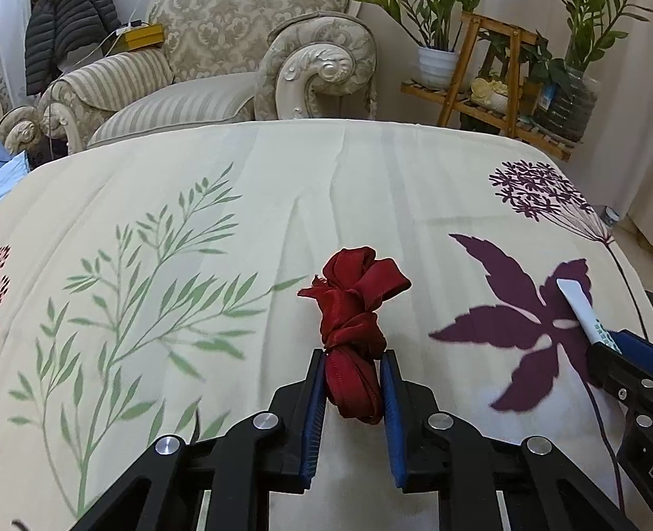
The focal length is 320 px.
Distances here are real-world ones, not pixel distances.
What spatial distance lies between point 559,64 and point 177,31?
61.68 inches

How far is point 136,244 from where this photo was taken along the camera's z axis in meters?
0.201

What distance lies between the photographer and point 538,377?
0.126 meters

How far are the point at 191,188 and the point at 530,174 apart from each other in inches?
12.01

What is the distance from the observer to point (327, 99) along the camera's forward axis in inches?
33.16

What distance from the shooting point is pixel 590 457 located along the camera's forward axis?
92 mm

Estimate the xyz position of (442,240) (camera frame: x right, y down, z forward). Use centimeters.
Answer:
(7.3, -1.6, 19.5)

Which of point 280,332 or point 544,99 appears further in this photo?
point 544,99

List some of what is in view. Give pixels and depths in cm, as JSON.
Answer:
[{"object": "ornate cream armchair", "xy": [229, 63], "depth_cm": 122.9}]

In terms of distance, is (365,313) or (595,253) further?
(595,253)

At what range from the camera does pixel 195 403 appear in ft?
0.417

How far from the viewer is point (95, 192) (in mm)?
261

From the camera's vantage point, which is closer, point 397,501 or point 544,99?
point 397,501

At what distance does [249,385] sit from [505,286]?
0.148 metres

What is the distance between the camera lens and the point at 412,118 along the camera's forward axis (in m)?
1.348

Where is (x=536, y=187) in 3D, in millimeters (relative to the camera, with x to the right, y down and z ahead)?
(186, -73, 240)

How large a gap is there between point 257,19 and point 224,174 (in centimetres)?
133.1

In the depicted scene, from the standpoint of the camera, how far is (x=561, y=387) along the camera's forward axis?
0.394 feet
